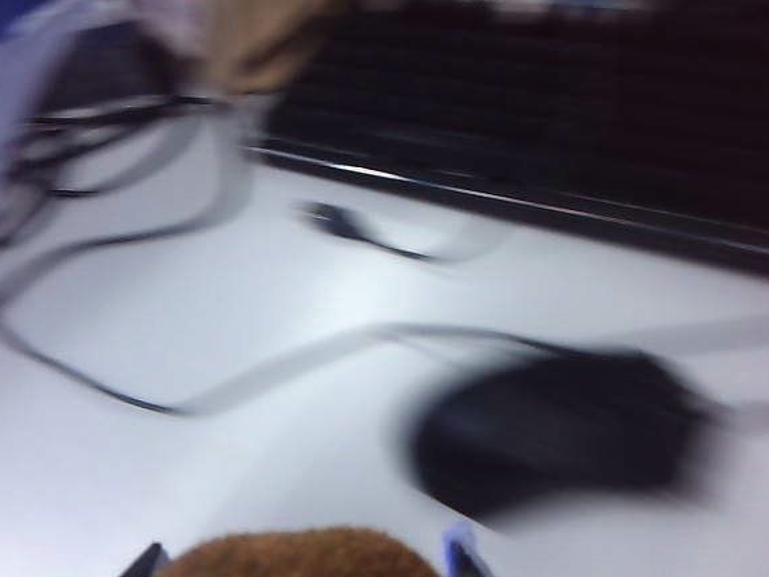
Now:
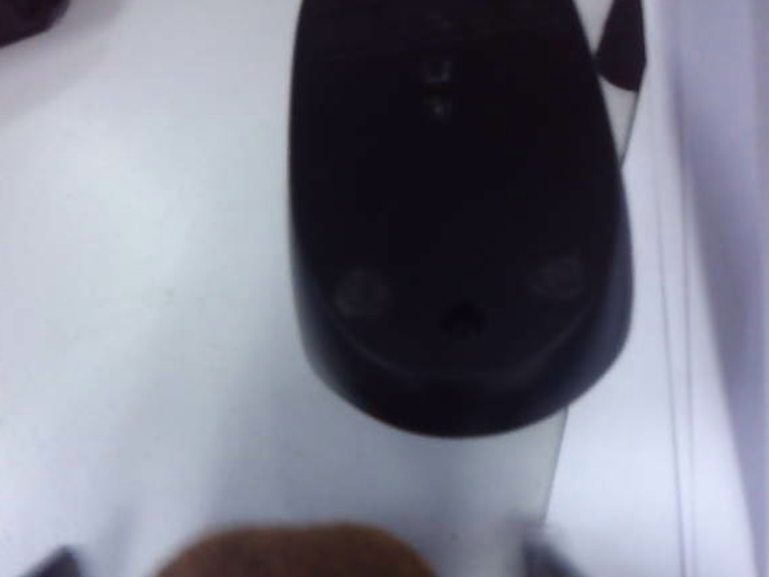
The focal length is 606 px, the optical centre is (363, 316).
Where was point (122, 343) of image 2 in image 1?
out of view
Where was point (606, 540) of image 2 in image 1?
out of view
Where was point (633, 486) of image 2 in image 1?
out of view
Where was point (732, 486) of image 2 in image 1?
out of view
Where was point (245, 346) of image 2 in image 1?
out of view
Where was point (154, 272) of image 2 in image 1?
out of view
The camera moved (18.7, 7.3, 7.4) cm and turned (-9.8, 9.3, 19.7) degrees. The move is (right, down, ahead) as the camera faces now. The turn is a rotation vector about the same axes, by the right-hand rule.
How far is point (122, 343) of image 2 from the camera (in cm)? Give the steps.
Same point in image 1: out of view, so can't triangulate
Depth by eye: about 13.6 cm
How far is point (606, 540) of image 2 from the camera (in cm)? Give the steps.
Same point in image 1: out of view, so can't triangulate
Depth by eye: about 10.4 cm
